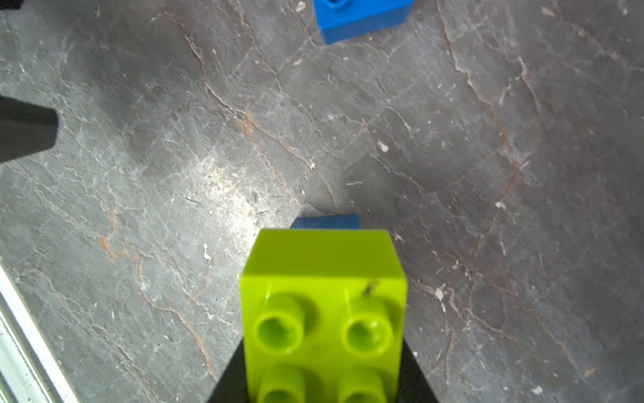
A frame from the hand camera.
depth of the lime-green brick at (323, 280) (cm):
6.4
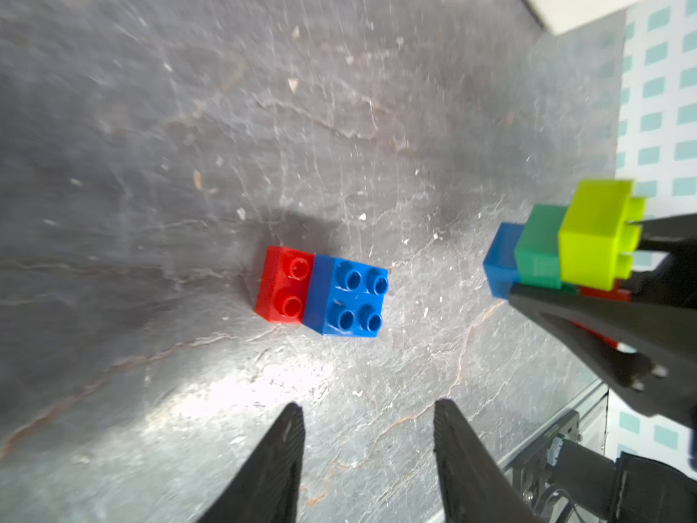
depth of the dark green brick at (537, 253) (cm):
13.5
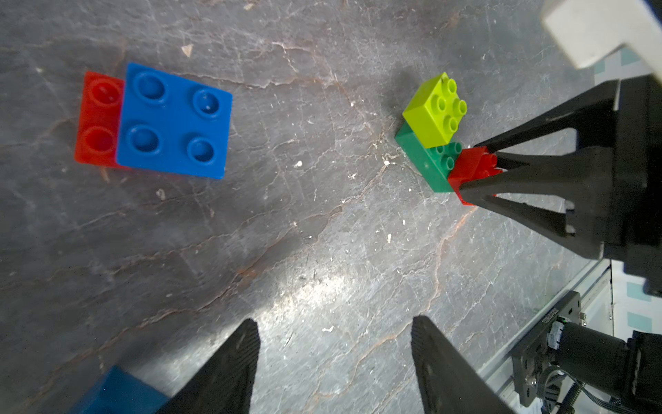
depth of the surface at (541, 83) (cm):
31.5
